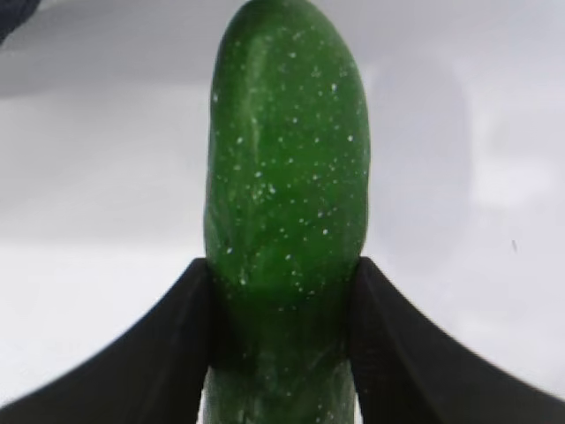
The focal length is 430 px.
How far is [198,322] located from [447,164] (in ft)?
0.559

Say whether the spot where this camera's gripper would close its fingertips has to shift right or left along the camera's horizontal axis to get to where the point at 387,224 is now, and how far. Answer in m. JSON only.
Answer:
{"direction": "right", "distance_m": 0.054}

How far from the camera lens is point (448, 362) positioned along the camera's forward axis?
0.234ft

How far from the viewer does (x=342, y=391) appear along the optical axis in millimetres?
113

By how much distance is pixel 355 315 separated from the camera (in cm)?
10.3

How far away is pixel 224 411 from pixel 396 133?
0.509ft

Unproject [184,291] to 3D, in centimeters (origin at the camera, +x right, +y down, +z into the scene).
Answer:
(-2.2, 2.1, 9.6)

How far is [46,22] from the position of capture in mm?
190

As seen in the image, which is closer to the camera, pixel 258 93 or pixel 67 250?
pixel 258 93

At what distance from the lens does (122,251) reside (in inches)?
8.32

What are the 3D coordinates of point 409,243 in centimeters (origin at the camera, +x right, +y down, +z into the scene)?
(6.5, 2.5, 22.8)

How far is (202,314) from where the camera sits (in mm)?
97

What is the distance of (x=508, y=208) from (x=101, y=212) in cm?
20.7

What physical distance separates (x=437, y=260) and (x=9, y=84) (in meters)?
0.222

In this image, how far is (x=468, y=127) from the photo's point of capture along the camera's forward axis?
0.221 meters

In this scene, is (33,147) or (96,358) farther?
(33,147)

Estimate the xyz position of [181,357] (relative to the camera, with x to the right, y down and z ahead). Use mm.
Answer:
(-19, 30, 80)

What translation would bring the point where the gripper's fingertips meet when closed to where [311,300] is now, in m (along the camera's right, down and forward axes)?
(0.007, -0.001, -0.020)

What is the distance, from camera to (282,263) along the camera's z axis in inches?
3.85

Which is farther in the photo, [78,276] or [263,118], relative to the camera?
[78,276]

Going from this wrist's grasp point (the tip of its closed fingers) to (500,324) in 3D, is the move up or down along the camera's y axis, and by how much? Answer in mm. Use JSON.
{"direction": "down", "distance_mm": 46}

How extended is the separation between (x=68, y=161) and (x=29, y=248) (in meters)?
0.046

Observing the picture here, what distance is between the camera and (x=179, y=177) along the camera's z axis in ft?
0.684

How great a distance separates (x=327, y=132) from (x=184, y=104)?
0.398 feet

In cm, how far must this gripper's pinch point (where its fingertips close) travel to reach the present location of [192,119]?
11.2
